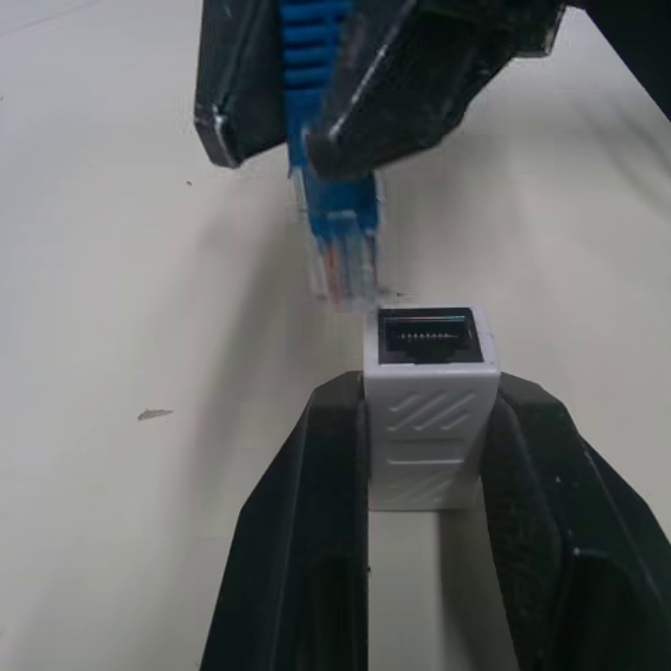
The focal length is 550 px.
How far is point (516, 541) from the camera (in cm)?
7.0
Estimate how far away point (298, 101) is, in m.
0.067
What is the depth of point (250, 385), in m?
0.128
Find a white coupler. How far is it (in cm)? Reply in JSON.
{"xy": [429, 369], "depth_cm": 7.9}
